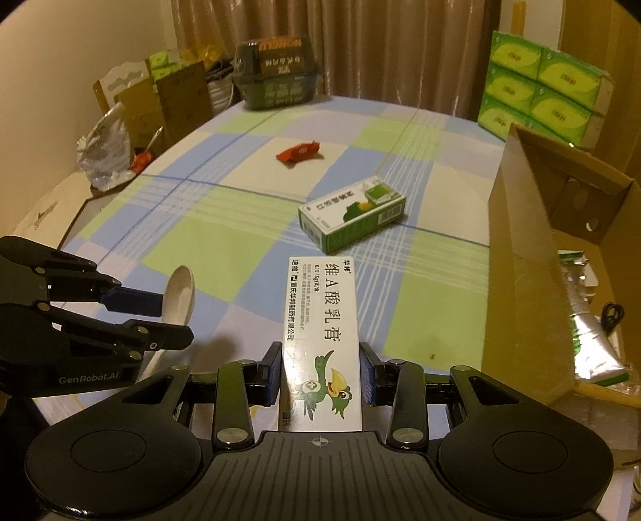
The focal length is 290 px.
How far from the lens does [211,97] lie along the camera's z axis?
125.6 cm

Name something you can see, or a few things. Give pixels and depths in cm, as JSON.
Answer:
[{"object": "long white ointment carton", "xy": [322, 341], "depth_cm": 13.3}]

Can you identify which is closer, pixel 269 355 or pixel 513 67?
pixel 269 355

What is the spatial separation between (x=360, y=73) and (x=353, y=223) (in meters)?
1.353

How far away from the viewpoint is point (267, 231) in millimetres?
344

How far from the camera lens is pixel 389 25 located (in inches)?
40.45

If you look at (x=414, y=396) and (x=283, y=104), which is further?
(x=283, y=104)

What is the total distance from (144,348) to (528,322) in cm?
22.4

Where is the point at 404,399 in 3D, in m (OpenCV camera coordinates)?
(0.023, 0.032, 0.073)

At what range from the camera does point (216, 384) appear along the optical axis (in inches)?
3.23

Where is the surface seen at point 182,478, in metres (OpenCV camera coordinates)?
(-0.024, 0.036, 0.041)

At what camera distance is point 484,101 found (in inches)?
20.08

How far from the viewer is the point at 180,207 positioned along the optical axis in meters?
0.389

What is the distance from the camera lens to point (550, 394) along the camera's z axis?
98 millimetres

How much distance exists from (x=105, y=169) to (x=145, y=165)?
178 mm

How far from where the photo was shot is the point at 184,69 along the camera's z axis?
97.3 cm

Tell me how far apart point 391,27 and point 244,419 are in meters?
1.602

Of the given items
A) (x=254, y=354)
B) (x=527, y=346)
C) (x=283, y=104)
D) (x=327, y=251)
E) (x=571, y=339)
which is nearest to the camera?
(x=571, y=339)
